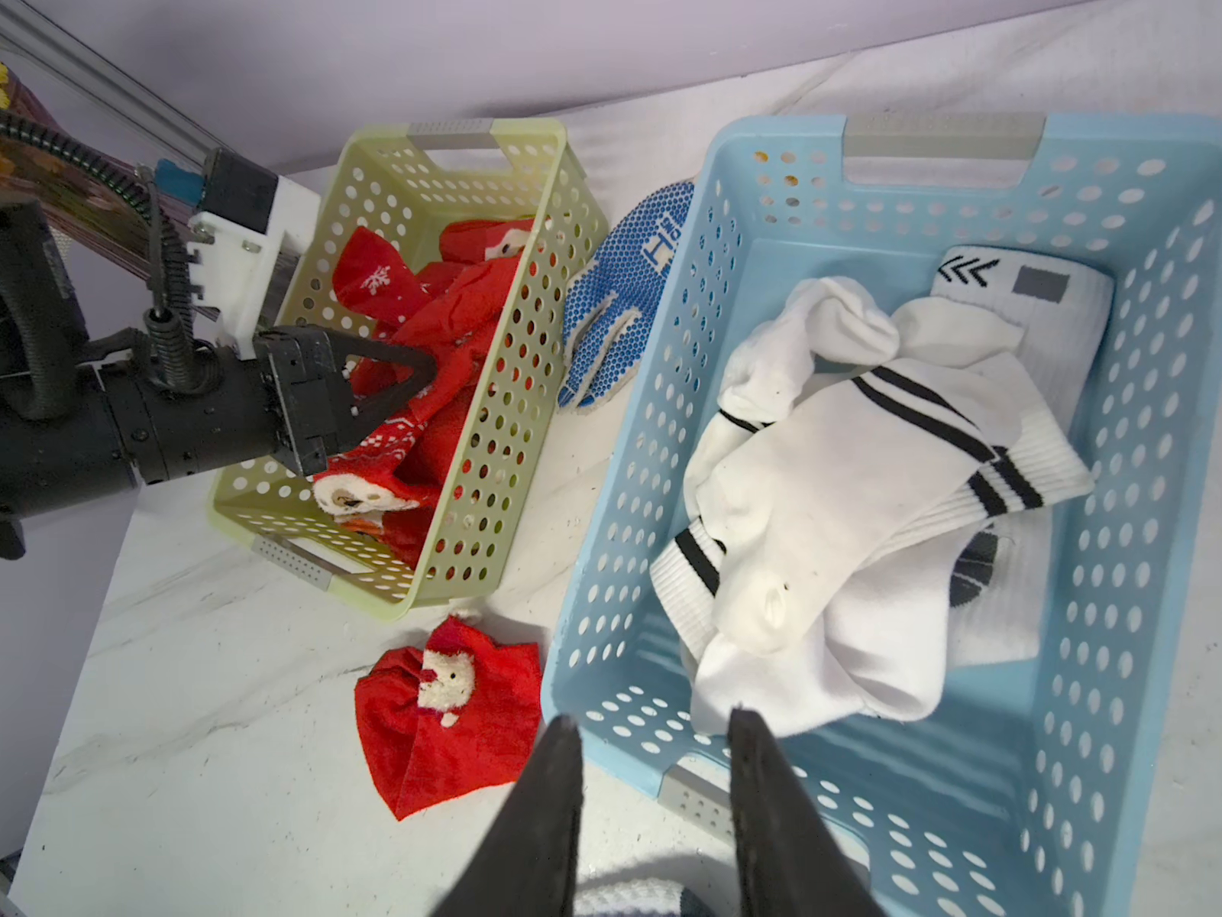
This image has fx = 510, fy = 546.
Camera depth of the blue dotted glove relative to the blue basket seen at column 991, row 800: farther.
Sliding the white sock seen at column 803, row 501 over to the blue dotted glove would move it in the image in this vertical direction: up.
Vertical direction in the photo, the blue dotted glove to the blue basket seen at column 991, row 800: down.
the way the blue basket seen at column 991, row 800 has to move sideways to be horizontally centred in the shot: left.
For the white sock to get to the blue dotted glove, it must be dragged across the image to the left.
depth from camera, the white sock vs the blue dotted glove: closer
